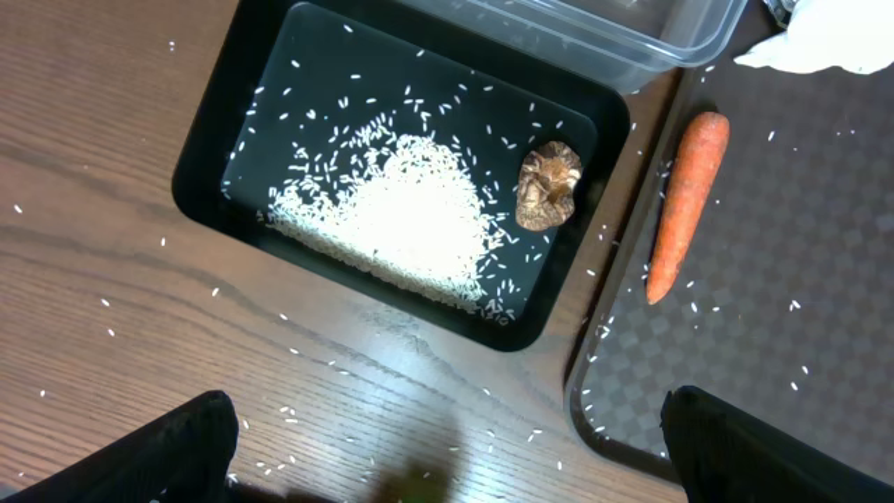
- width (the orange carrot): 2.5 cm.
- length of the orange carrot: 13.4 cm.
